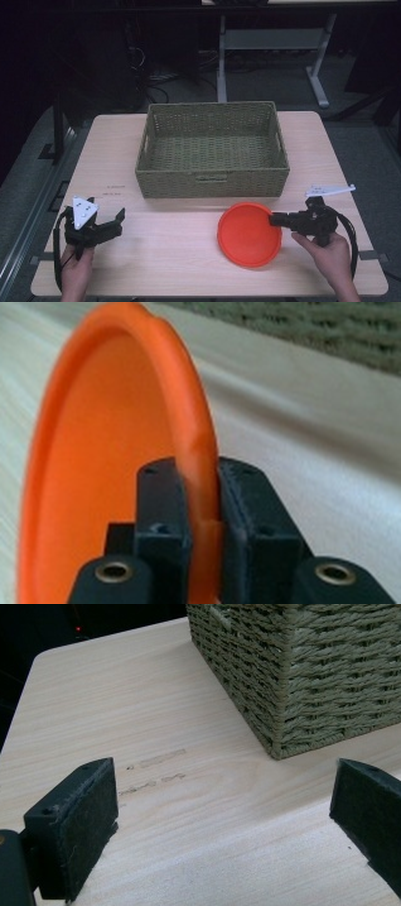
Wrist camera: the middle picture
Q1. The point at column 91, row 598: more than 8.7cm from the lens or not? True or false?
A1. False.

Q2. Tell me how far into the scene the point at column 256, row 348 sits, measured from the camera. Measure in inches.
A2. Approximately 9.6in.

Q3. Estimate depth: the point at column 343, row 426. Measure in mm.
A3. Approximately 197mm.

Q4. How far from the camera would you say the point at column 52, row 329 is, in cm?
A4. Approximately 34.5cm.

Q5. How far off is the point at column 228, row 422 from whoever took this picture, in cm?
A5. Approximately 22.2cm.

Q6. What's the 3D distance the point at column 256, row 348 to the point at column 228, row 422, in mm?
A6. Approximately 46mm.

